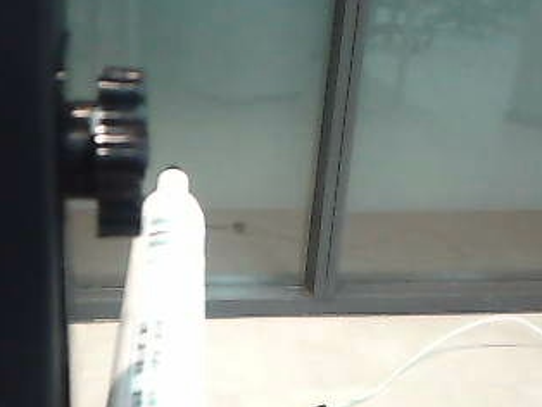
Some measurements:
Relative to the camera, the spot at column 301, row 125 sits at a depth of 172 centimeters.
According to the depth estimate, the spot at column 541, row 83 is 176 centimeters from the camera.
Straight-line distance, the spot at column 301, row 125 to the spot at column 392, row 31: 27 centimeters.
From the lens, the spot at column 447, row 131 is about 178 centimeters away.
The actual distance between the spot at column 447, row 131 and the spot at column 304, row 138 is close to 32 centimeters.
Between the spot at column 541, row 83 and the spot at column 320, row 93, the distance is 48 centimeters.
